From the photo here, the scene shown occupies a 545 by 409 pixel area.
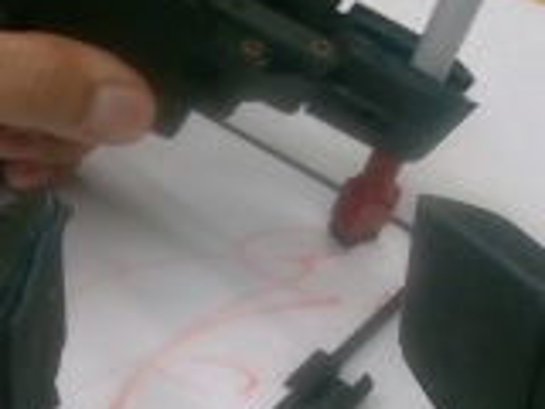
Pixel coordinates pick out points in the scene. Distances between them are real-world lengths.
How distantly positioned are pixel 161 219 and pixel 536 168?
14.8 cm

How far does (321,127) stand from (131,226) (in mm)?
97

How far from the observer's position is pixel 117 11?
6.60 inches

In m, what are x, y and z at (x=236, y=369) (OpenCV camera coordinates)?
(-0.010, 0.047, 0.208)

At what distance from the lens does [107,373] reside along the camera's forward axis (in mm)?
203

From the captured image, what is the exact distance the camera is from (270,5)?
8.39 inches

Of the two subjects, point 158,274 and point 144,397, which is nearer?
point 144,397

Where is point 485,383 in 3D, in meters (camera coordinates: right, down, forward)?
(0.024, 0.021, 0.089)

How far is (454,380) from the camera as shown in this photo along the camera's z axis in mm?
95

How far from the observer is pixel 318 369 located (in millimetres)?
209

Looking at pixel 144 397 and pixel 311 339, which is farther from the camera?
pixel 311 339

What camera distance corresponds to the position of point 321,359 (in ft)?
0.69

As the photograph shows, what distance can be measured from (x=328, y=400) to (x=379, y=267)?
0.06 m

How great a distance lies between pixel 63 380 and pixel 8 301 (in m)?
0.14

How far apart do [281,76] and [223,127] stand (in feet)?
0.36

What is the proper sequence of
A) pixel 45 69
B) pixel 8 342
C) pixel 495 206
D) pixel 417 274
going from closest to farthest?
1. pixel 8 342
2. pixel 417 274
3. pixel 45 69
4. pixel 495 206

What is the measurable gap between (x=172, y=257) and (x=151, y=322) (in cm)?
2.8

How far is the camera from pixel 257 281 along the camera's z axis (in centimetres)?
23.5

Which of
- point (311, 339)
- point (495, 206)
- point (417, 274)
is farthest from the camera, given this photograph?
point (495, 206)

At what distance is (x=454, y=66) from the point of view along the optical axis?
8.28 inches

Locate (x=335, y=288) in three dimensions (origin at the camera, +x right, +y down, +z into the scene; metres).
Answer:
(0.019, 0.026, 0.237)

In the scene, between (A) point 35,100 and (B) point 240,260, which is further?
(B) point 240,260

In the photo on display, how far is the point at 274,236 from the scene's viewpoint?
0.825 feet
